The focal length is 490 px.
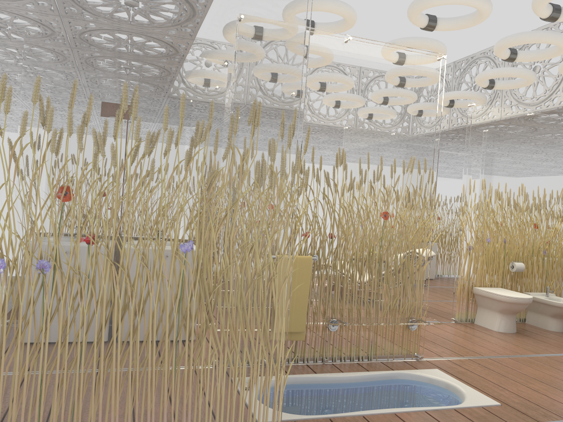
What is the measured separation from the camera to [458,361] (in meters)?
4.20

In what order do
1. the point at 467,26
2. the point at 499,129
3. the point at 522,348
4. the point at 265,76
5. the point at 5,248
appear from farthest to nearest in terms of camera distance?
the point at 499,129 > the point at 522,348 > the point at 467,26 > the point at 265,76 > the point at 5,248

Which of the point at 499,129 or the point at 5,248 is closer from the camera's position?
the point at 5,248

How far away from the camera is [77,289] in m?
2.11

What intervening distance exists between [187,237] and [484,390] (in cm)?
257

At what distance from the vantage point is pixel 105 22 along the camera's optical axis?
2112 millimetres

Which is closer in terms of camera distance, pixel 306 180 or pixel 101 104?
pixel 101 104

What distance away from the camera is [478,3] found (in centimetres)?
402

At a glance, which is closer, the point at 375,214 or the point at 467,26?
the point at 375,214

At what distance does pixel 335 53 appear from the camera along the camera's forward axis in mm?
3805

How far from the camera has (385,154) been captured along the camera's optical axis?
3.97 metres

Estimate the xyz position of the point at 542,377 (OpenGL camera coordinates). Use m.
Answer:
(2.10, -1.35, -3.93)

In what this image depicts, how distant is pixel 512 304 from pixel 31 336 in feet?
16.0

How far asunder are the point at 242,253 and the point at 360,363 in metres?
2.09

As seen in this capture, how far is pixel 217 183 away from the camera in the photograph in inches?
90.1

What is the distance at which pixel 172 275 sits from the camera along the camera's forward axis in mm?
2237

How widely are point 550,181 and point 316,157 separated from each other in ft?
12.7

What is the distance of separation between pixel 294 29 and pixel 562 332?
5130mm

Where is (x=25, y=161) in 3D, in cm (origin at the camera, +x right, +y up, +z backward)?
(-107, 21, -203)

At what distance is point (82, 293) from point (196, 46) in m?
1.22

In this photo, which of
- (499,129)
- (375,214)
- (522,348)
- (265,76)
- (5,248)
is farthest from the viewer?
(499,129)

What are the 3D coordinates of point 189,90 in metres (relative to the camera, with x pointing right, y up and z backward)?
(-0.42, 0.55, -2.23)

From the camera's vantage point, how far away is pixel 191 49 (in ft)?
7.32
